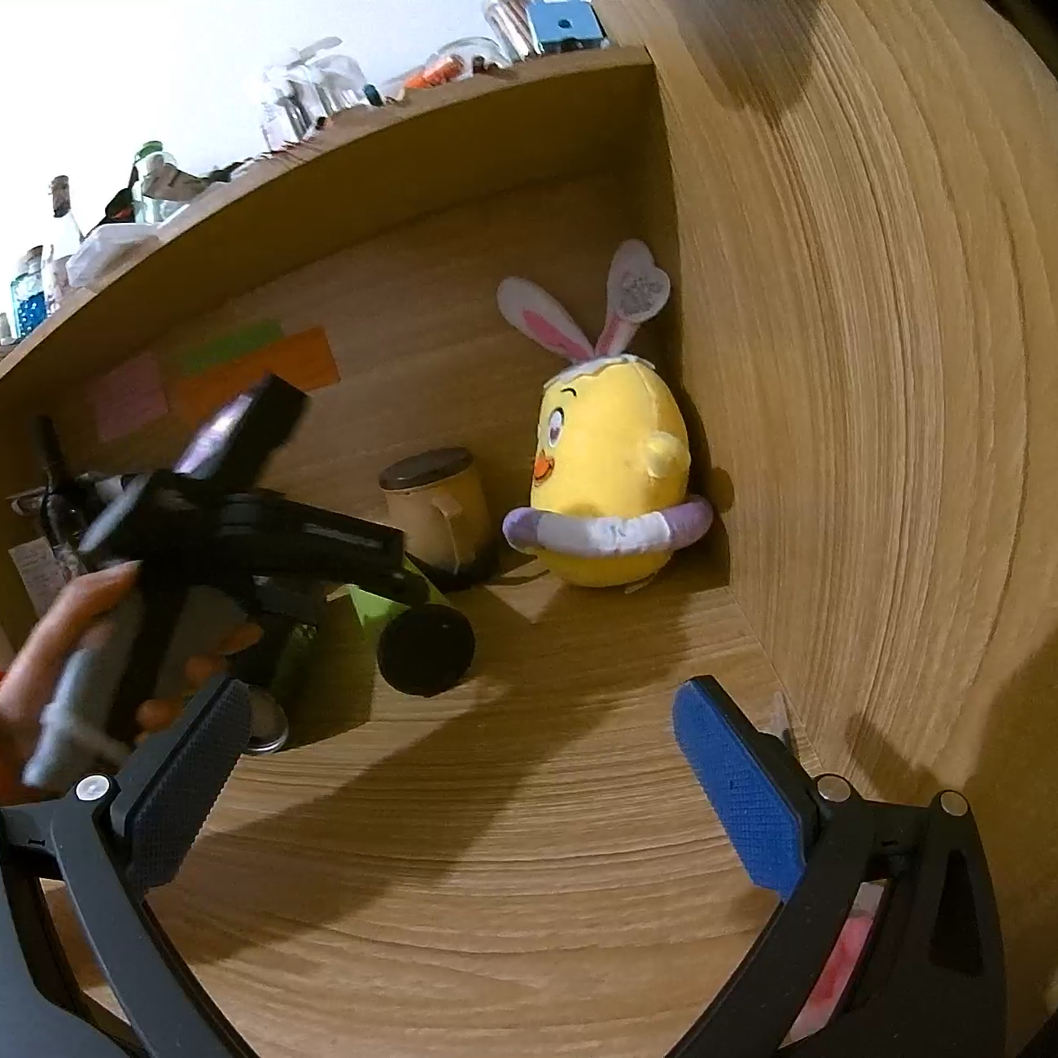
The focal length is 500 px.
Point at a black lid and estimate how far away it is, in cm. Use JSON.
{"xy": [426, 468], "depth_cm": 43.9}
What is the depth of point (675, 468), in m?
0.29
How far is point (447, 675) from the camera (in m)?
0.33
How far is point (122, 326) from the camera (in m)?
0.38
